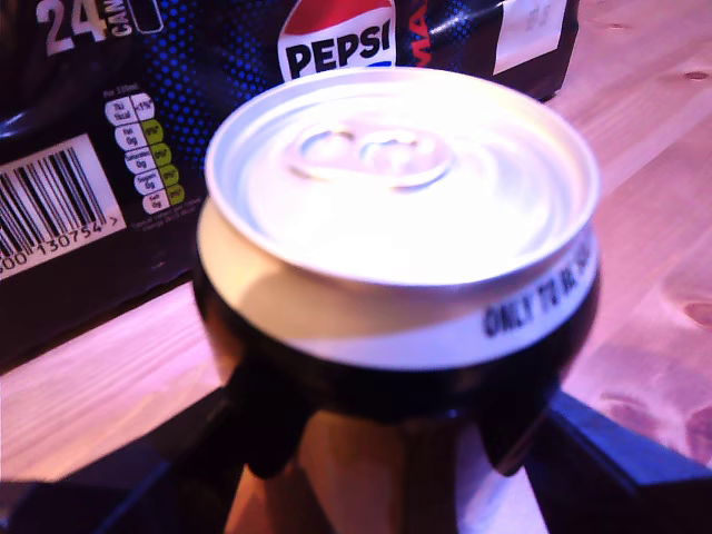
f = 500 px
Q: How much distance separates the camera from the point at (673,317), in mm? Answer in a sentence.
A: The z-distance from the camera to the point at (673,317) is 200mm.
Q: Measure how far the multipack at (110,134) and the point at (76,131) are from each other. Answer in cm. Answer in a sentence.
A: The distance separating the multipack at (110,134) and the point at (76,131) is roughly 1.0cm.
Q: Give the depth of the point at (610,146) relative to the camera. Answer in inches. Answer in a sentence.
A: Measured from the camera, the point at (610,146) is 11.5in away.
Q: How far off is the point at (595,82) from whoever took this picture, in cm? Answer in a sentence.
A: The camera is separated from the point at (595,82) by 35.2cm.
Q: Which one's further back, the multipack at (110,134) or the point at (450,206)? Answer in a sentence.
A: Of the pair the multipack at (110,134) and the point at (450,206), the one farther out is the multipack at (110,134).
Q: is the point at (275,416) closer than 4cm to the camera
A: No.
